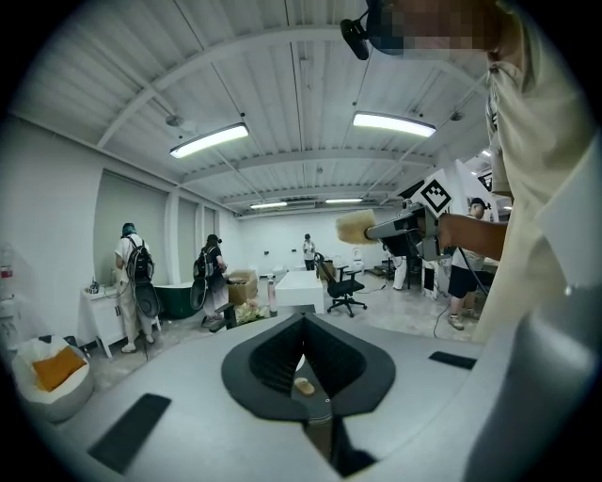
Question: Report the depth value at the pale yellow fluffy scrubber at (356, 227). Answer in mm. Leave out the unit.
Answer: 297

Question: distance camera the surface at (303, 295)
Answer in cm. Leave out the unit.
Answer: 208.7

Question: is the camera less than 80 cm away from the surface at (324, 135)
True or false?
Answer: False.

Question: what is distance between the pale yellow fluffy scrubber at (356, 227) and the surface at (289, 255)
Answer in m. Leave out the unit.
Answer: 4.902

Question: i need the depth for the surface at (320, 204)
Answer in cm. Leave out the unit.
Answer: 488.2

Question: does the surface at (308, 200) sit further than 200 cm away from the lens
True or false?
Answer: True.

